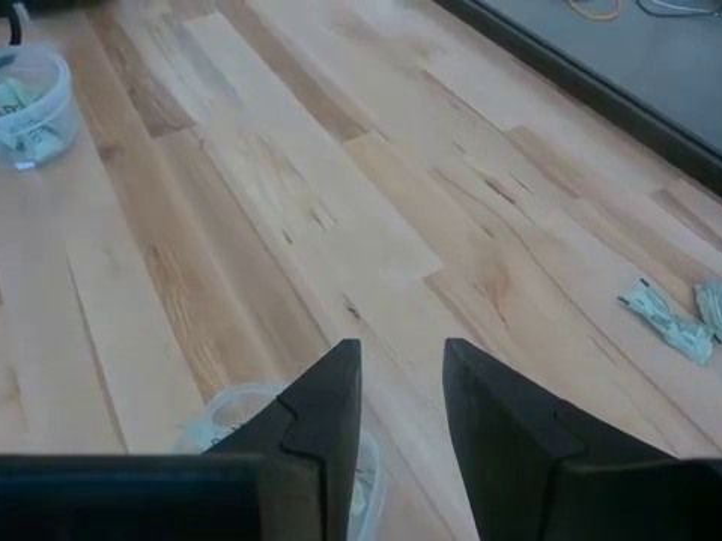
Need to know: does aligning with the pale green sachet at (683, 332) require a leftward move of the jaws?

nope

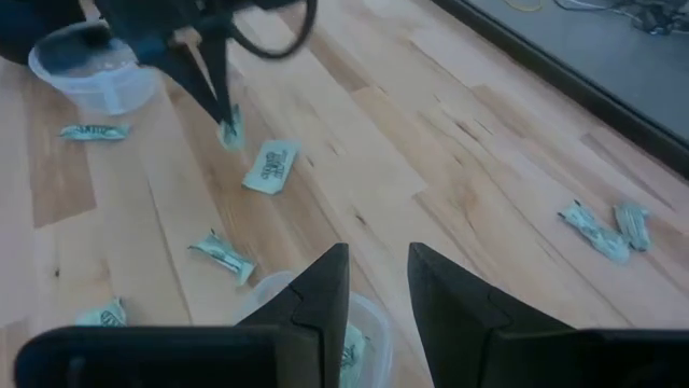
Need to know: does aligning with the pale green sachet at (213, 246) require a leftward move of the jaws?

yep

